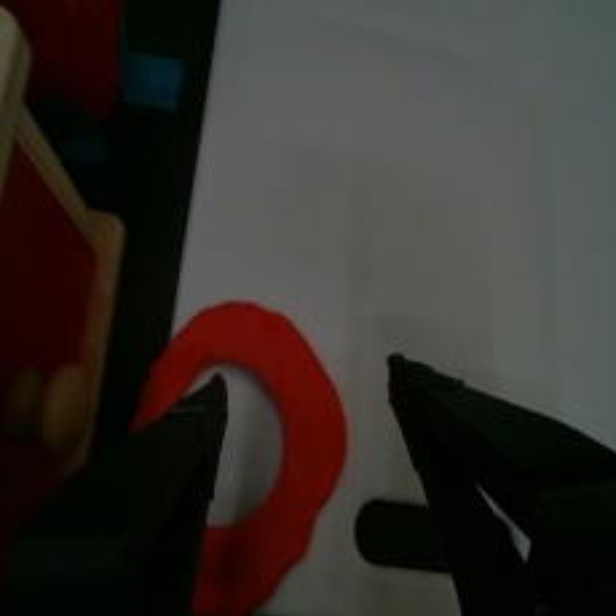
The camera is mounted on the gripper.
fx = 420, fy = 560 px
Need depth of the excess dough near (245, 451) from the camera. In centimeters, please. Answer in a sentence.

In this image, the depth of the excess dough near (245, 451) is roughly 20.8 cm.

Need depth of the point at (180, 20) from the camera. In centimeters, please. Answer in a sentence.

In this image, the depth of the point at (180, 20) is roughly 24.3 cm.

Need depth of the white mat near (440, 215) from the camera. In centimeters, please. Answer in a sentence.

In this image, the depth of the white mat near (440, 215) is roughly 24.7 cm.

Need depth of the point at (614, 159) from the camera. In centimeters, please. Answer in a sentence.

In this image, the depth of the point at (614, 159) is roughly 27.0 cm.

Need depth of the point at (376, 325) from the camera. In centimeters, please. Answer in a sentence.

In this image, the depth of the point at (376, 325) is roughly 22.9 cm.

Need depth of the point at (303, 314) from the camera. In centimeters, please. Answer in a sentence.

In this image, the depth of the point at (303, 314) is roughly 22.5 cm.

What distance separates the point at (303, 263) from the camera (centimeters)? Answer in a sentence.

From the lens, the point at (303, 263) is about 23.1 cm away.

